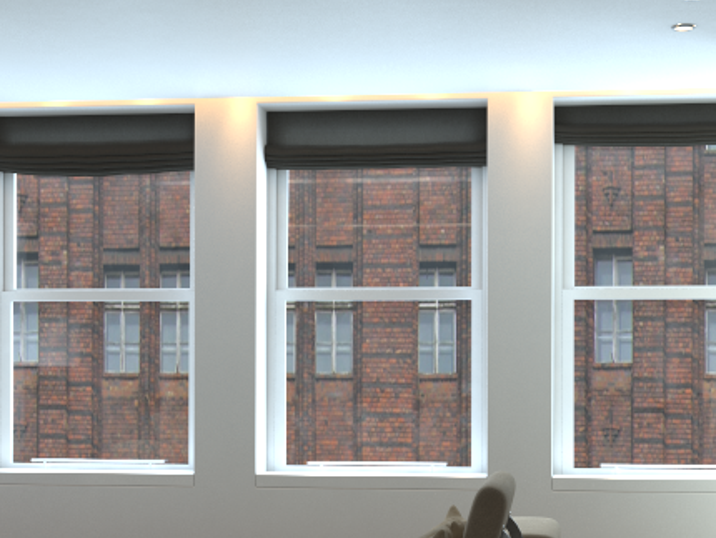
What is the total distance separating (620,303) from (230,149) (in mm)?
2633

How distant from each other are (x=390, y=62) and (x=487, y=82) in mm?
778

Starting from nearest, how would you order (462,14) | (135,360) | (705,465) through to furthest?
(462,14) → (705,465) → (135,360)

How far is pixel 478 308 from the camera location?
30.8 feet

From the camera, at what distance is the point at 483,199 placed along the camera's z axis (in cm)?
942

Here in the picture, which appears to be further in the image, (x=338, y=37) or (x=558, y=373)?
(x=558, y=373)

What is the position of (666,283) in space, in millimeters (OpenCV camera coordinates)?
(1946, 95, 9266)

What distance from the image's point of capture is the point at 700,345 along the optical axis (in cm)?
917

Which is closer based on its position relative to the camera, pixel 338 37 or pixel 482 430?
pixel 338 37

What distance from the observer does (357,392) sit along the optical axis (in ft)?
31.1

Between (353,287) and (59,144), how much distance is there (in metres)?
2.16

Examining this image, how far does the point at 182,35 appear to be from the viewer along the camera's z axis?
751 cm

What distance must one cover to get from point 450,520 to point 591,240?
412 cm

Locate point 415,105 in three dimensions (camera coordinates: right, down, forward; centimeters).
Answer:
(36, -102, 939)

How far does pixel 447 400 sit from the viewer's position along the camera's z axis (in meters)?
9.38

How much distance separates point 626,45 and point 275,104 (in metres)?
2.56

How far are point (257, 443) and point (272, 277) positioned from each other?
1104mm

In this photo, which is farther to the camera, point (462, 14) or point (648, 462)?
point (648, 462)

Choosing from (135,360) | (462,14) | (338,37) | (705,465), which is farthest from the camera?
(135,360)

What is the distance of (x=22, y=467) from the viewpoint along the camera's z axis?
32.0ft

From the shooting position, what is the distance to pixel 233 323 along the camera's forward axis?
9.27 meters

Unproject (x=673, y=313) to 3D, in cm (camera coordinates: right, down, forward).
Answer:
(198, 28, 921)

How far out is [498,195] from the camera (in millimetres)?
9081
